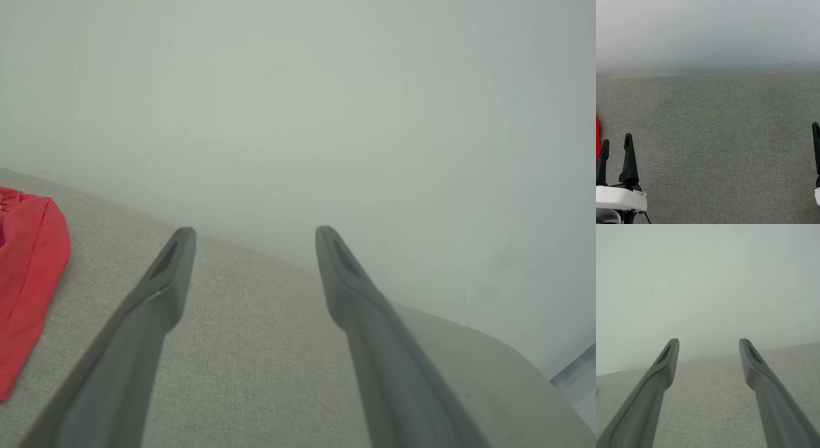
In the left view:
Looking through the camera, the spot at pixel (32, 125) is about 20 in away.
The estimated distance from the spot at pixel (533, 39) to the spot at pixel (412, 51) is 9 in.
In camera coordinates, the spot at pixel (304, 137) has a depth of 24 in.
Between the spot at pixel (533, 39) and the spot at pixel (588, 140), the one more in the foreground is the spot at pixel (533, 39).
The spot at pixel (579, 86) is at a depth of 25 in.
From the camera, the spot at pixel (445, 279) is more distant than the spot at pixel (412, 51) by 10 in.
